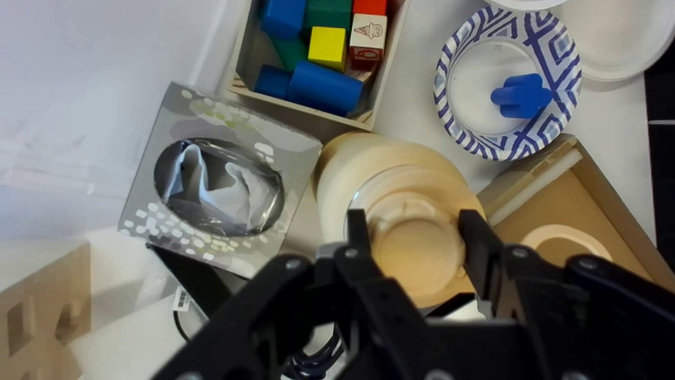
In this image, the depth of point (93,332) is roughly 38.5 cm.
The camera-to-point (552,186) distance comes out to 44.4 cm.
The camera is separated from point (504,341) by 9.0 cm.
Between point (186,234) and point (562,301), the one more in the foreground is point (562,301).
